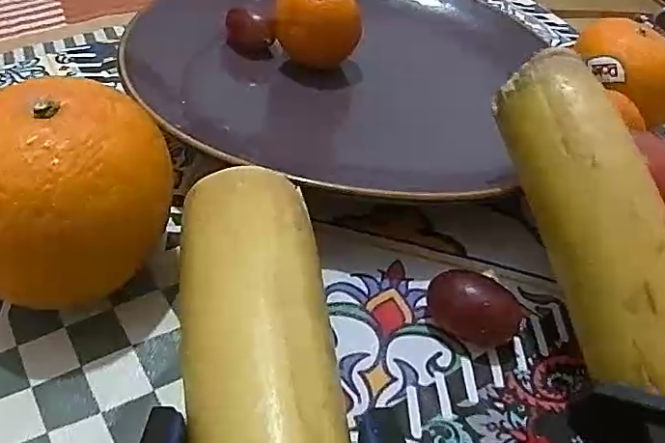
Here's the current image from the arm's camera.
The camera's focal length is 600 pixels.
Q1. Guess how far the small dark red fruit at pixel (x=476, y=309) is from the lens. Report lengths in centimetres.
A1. 15.6 centimetres

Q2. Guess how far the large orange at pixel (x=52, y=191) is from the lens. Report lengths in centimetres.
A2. 12.9 centimetres

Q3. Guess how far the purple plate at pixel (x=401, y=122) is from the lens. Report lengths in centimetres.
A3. 21.9 centimetres

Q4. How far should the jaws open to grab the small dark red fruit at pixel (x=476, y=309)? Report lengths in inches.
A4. 0.8 inches

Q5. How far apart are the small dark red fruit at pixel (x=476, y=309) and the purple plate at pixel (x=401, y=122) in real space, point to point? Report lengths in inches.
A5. 3.7 inches

